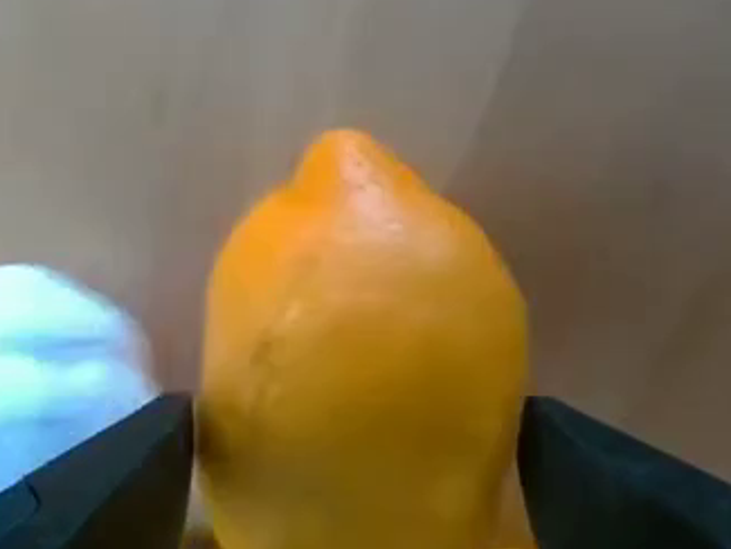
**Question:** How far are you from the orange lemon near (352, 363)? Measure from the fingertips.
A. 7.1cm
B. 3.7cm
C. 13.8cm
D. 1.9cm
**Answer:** D. 1.9cm

